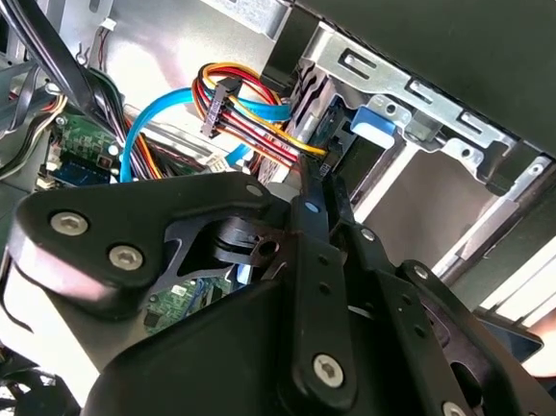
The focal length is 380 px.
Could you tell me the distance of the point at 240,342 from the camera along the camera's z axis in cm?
7.1

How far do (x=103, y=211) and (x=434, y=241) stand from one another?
170 mm

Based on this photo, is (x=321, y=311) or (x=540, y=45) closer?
(x=321, y=311)

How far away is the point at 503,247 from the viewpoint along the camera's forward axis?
0.149 meters

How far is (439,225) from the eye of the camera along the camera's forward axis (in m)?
0.202

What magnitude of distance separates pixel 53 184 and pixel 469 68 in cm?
30.8

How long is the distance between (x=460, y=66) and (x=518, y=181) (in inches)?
2.16

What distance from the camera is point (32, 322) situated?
0.240ft

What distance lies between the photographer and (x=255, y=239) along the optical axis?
113mm

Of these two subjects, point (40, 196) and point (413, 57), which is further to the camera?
point (413, 57)

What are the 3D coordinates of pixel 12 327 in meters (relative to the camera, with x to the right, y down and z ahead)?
(-0.054, 0.024, 0.077)

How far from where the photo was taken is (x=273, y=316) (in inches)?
3.16

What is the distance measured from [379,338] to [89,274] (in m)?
0.063

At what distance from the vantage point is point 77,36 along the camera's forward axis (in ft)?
0.721

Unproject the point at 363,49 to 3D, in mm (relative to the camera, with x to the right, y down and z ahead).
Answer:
(27, -50, 118)

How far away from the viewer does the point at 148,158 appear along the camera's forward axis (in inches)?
9.80

